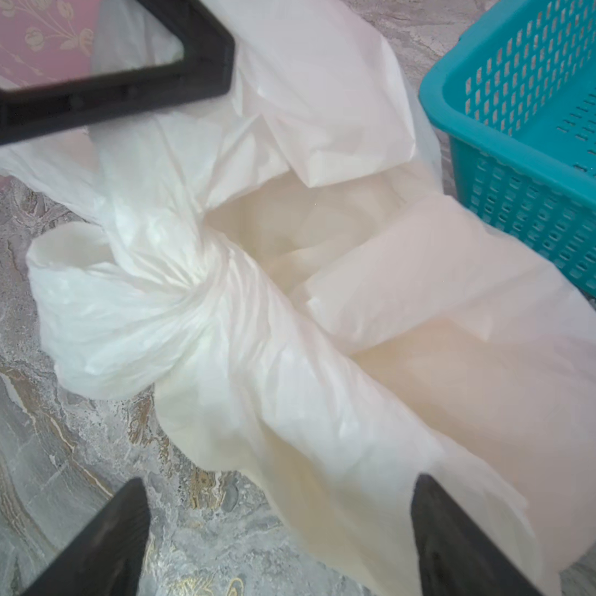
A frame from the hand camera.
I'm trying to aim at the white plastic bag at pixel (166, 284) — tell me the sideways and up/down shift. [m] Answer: Left: 0.033 meters and up: 0.041 meters.
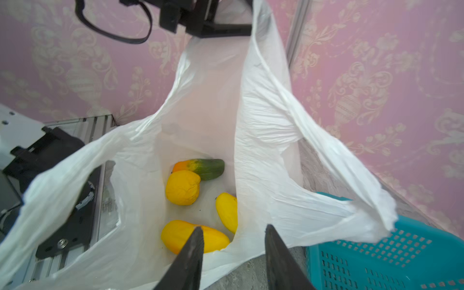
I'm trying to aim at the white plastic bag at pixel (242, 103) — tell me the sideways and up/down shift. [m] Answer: Right: 0.010 meters and up: 0.043 meters.
